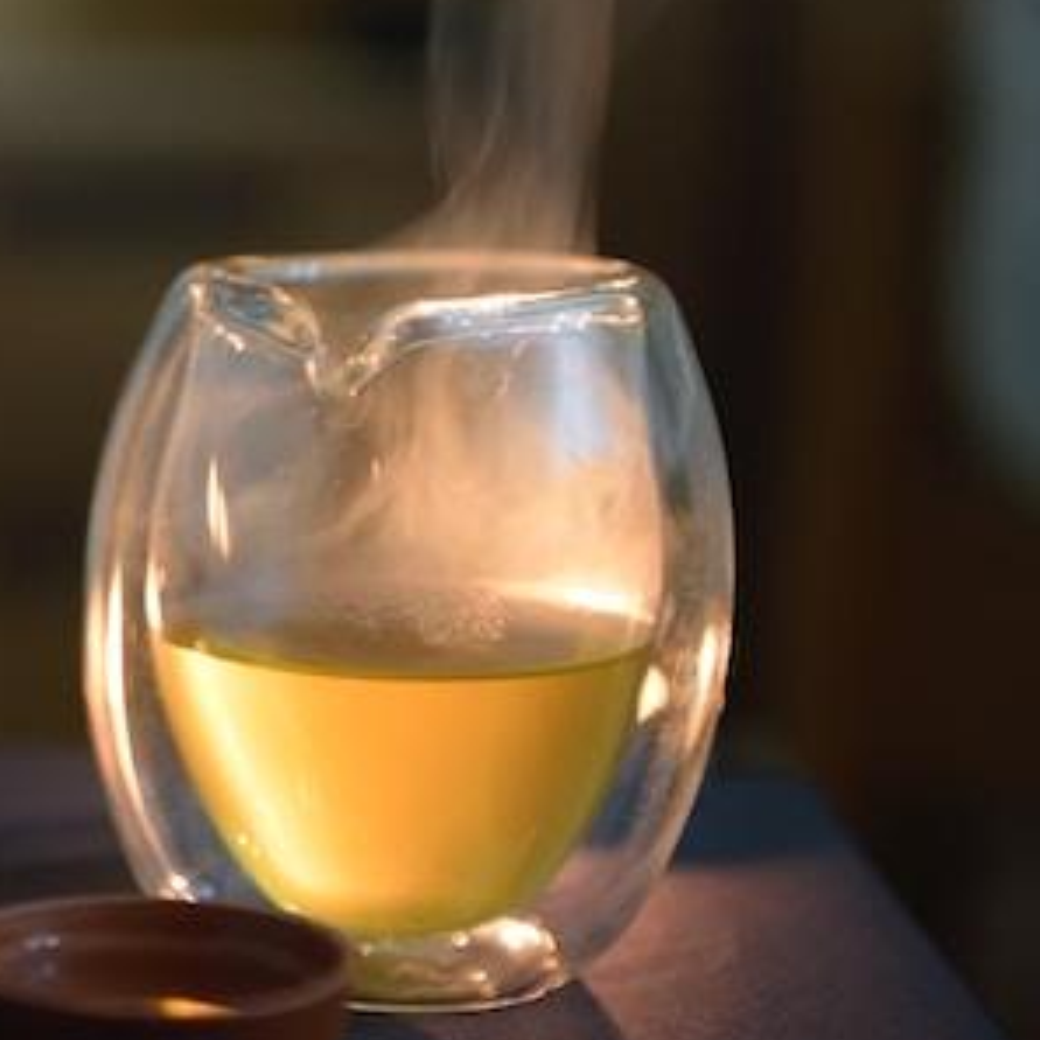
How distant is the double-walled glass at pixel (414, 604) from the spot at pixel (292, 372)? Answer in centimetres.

4 centimeters

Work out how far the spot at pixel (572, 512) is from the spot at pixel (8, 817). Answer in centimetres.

15 centimeters

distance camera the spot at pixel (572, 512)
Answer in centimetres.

80 centimeters

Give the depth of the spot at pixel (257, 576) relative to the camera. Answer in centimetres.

80 centimeters

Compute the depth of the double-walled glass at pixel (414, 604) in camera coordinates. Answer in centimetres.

79 centimeters

